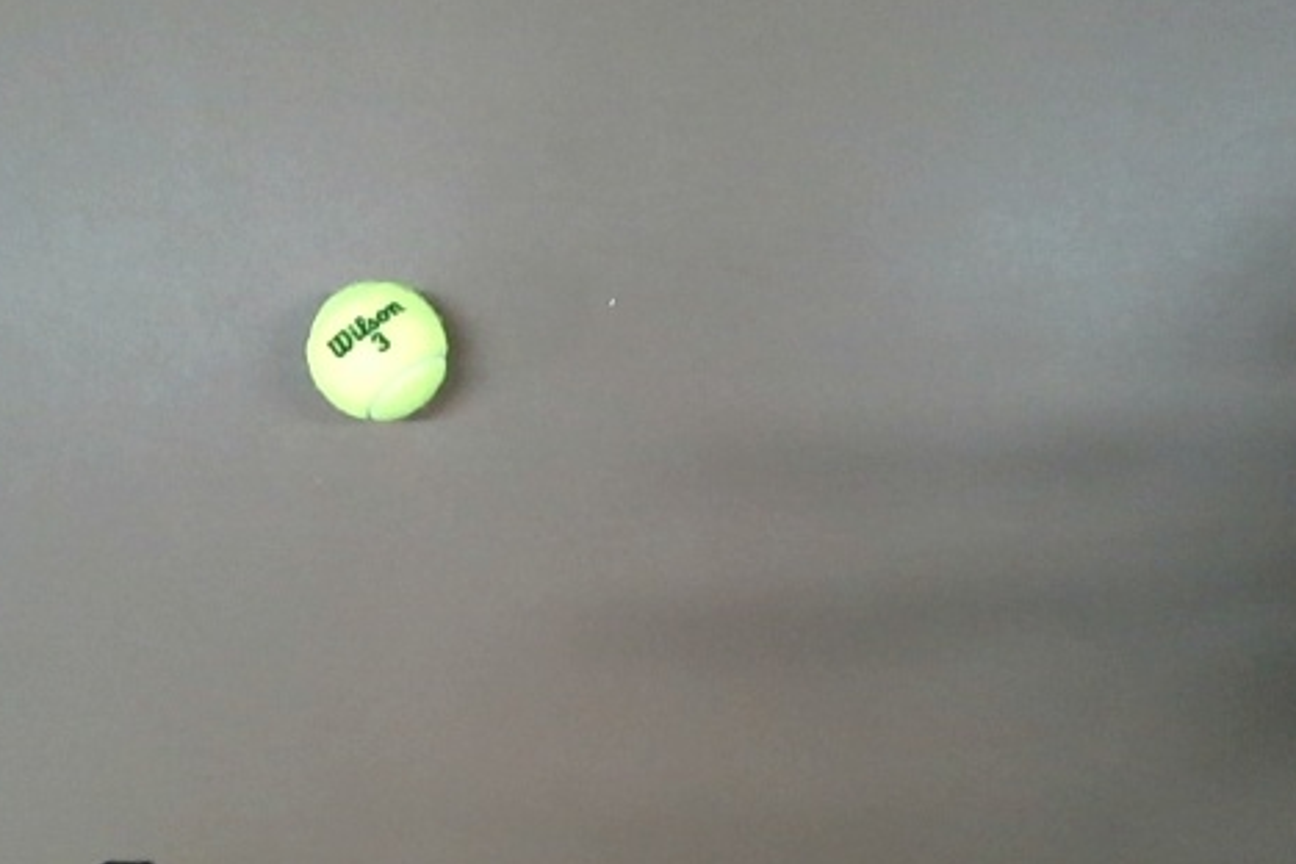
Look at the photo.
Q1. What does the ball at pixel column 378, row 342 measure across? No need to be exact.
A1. About 7 centimeters.

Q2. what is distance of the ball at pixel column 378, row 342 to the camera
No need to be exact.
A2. About 51 centimeters.

